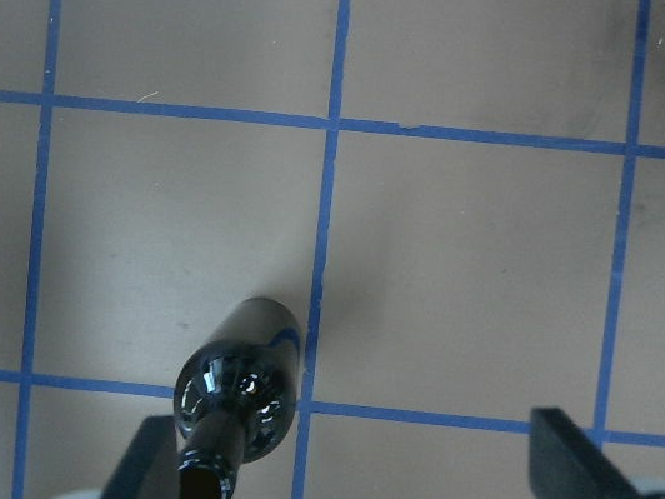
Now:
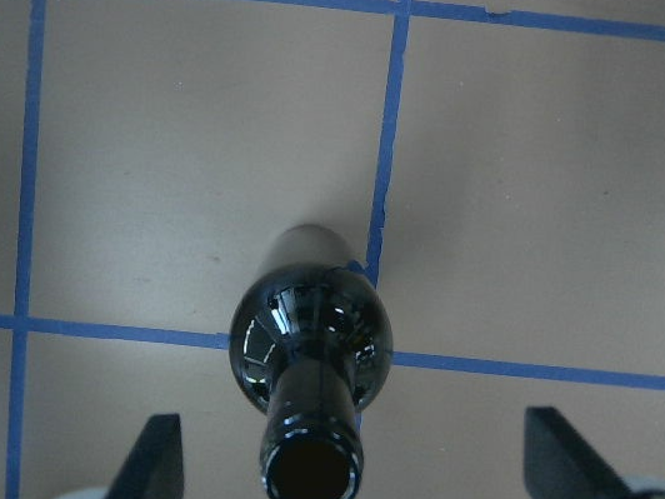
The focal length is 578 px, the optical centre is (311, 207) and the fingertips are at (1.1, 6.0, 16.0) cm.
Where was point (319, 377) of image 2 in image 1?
[223, 426]
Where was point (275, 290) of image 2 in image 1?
[210, 358]
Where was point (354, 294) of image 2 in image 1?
[266, 364]
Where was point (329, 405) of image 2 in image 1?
[221, 446]
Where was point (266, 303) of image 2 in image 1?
[202, 368]
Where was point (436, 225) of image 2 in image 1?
[364, 298]
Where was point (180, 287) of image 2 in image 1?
[156, 348]
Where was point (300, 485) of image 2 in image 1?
[191, 496]
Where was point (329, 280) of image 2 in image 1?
[250, 353]
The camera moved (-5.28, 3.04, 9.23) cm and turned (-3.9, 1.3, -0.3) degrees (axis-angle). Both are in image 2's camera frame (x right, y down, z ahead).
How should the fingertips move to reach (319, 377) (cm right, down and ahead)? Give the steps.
Match in image 1: (223, 426)
Lens distortion: small
With the camera's turn undone = (223, 426) rotated by (3.9, -1.3, 0.3) degrees = (211, 382)
Shift in x = 211 - 319 = -108 px
Pixels from centre = 211 - 311 = -100 px
Depth = (focal length × move right - pixels from centre × move ahead) / shift = (578 × (-5.28) - (-100) × 9.23) / (-108) = (-3051.84 - (-923)) / (-108) = -2128.84 / (-108) = 19.7 cm
Right of the camera = (x - centre x) × depth / focal length = (319 - 311) × 19.7 / 578 = 0.3 cm
Down from the camera = (y - centre y) × depth / focal length = (377 - 207) × 19.7 / 578 = 5.8 cm
From the fingertips = (right, down, depth) - fingertips = (0.3, 5.8, 19.7) - (1.1, 6.0, 16.0) = (-0.8, -0.2, 3.7) cm
Is that point where the fingertips would close? no
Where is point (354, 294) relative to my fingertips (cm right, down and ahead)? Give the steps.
Match in image 1: (266, 364)
Lens distortion: small
With the camera's turn undone = (266, 364) rotated by (3.9, -1.3, 0.3) degrees = (253, 322)
Shift in x = 253 - 354 = -101 px
Pixels from centre = 253 - 311 = -58 px
Depth = (focal length × move right - pixels from centre × move ahead) / shift = (578 × (-5.28) - (-58) × 9.23) / (-101) = (-3051.84 - (-535.34)) / (-101) = -2516.5 / (-101) = 24.9 cm
Right of the camera = (x - centre x) × depth / focal length = (354 - 311) × 24.9 / 578 = 1.9 cm
Down from the camera = (y - centre y) × depth / focal length = (294 - 207) × 24.9 / 578 = 3.7 cm
From the fingertips = (right, down, depth) - fingertips = (1.9, 3.7, 24.9) - (1.1, 6.0, 16.0) = (0.8, -2.3, 8.9) cm
Is that point where the fingertips would close? no
